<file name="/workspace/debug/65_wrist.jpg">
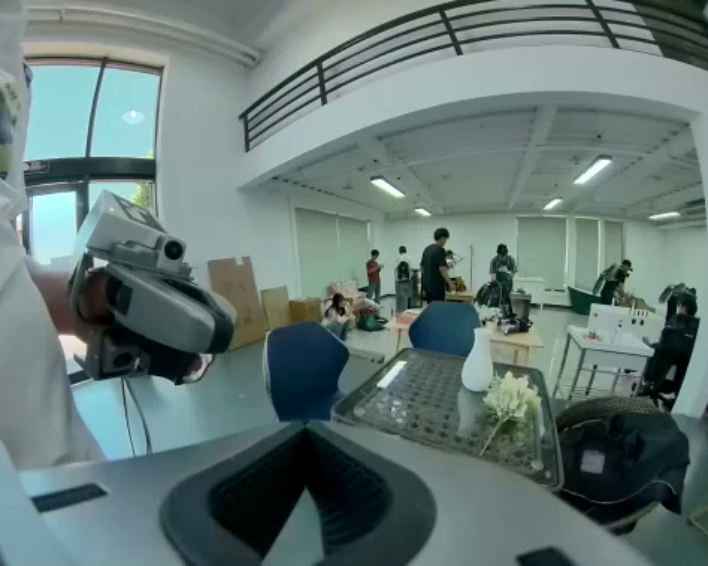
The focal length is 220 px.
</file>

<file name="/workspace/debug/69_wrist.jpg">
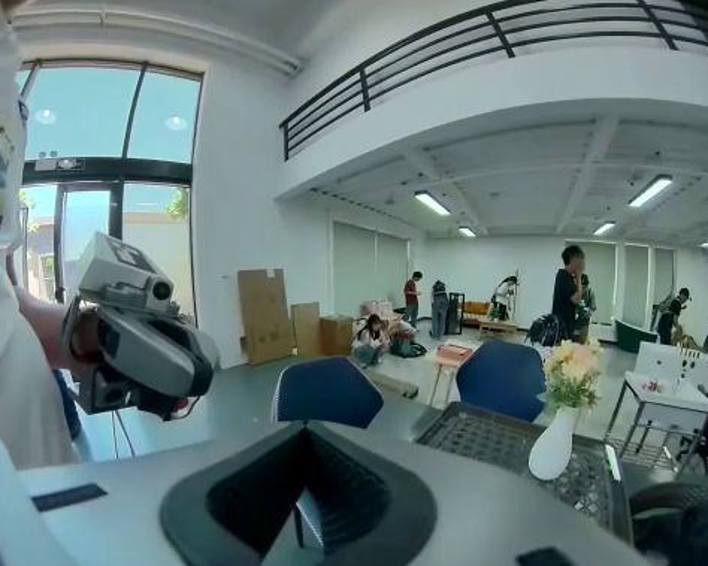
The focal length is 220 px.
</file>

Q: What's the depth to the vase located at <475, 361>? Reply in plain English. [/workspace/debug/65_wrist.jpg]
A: Looking through the camera, the vase located at <475, 361> is about 0.69 m away.
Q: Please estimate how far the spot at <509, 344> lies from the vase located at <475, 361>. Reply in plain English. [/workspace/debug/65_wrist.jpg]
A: The spot at <509, 344> and the vase located at <475, 361> are 1.32 m apart.
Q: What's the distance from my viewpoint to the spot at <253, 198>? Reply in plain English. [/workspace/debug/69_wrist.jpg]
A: The spot at <253, 198> sits 3.00 m from the camera.
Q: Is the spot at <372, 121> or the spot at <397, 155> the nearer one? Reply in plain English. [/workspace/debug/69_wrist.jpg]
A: In the depth comparison of the spot at <372, 121> and the spot at <397, 155>, the closer one is the spot at <372, 121>.
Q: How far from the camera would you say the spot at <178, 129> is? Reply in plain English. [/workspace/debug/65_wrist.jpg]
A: The camera's distance to the spot at <178, 129> comes out to 2.29 m.
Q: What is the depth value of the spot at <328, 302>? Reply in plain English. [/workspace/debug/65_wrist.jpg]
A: The spot at <328, 302> is at a depth of 4.59 m.
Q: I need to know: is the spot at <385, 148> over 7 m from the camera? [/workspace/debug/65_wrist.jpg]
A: no
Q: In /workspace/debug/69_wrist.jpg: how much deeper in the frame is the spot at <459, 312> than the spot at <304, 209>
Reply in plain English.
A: Seen from the camera, the spot at <459, 312> lies further off than the spot at <304, 209> by about 2.04 m.
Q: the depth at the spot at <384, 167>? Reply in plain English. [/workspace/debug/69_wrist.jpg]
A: The camera sees the spot at <384, 167> at a depth of 3.08 m.
